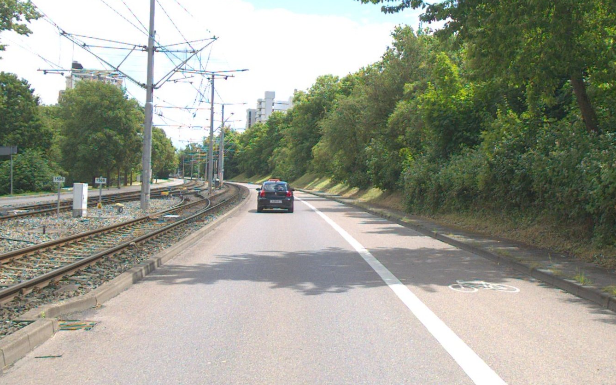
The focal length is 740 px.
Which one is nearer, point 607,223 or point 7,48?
point 607,223

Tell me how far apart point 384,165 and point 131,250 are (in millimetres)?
29446

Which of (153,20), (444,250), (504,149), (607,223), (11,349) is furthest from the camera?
(153,20)

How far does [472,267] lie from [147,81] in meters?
24.2

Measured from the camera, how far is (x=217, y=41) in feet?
114

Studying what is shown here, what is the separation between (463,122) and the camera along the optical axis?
2977 cm

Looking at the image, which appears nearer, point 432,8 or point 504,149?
point 432,8

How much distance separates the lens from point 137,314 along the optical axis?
8.49 meters

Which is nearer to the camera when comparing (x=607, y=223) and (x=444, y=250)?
(x=607, y=223)

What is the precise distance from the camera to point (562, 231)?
1559 cm

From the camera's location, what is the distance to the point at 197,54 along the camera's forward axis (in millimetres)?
34500

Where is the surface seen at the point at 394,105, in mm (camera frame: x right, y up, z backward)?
(4711, 4532, -40557)

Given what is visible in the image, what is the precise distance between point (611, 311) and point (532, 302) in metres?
1.03

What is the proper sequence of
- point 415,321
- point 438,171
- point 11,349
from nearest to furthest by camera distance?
point 11,349
point 415,321
point 438,171

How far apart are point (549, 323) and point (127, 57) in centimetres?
2909

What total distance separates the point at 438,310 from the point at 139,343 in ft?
12.0

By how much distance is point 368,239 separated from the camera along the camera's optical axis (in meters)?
19.6

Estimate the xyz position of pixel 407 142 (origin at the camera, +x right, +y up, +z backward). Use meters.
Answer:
(5.57, 2.63, -41.26)

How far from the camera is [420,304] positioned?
9364mm

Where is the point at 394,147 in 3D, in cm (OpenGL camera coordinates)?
(483, 239, -4144)

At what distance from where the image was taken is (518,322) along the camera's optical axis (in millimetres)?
8214

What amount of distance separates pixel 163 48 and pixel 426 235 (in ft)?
59.9

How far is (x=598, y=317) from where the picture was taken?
8527mm
